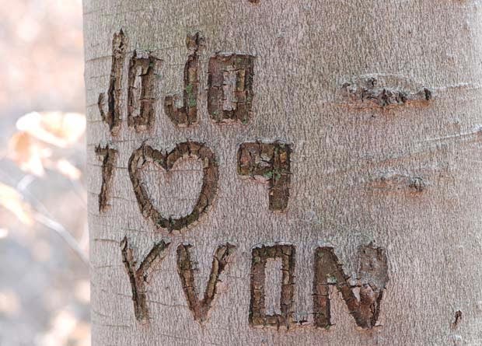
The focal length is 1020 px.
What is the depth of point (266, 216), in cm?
92.0
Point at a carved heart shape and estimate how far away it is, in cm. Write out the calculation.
Location: (168, 166)
Edge pixels: (132, 184), (218, 176)
Apparent span = √((218 - 132)² + (184 - 176)²) = 86 px
True span ≈ 8.0 cm
Distance = focal length × true span / apparent span = 1020 × 8.0 / 86 = 94.9 cm
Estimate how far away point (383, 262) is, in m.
0.916
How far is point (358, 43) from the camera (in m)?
0.924
